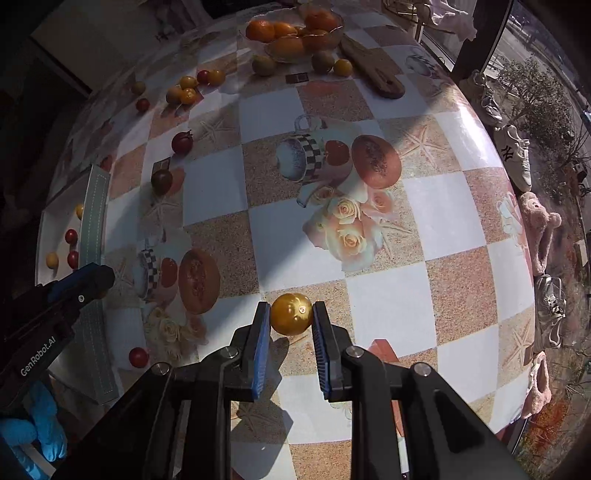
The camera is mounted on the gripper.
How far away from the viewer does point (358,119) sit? roughly 0.176 metres
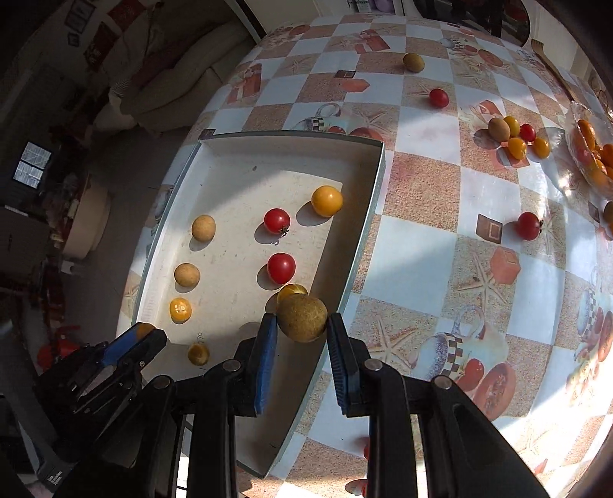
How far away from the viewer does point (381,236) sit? roughly 0.178 metres
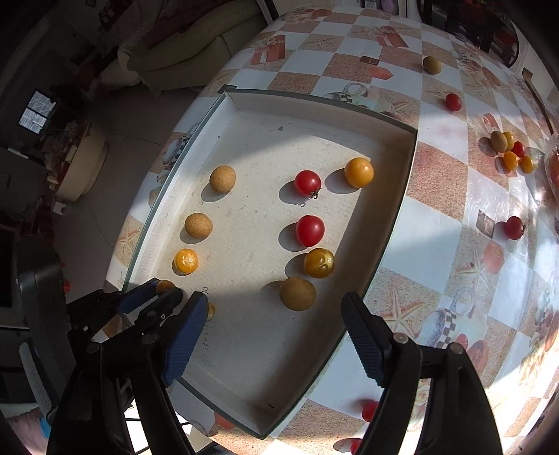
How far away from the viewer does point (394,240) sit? roughly 0.158 metres
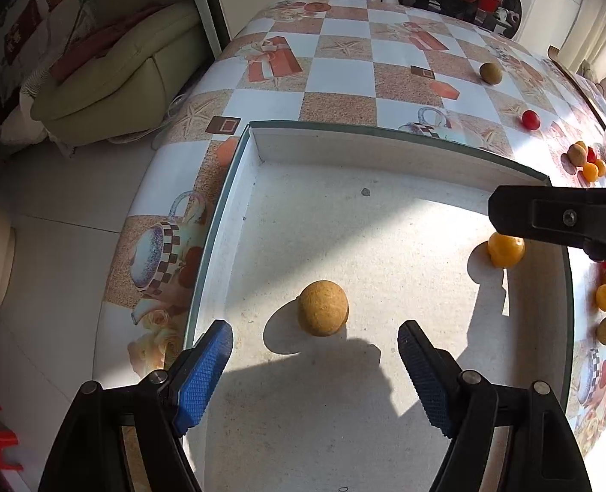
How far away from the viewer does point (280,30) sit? roughly 0.255 metres
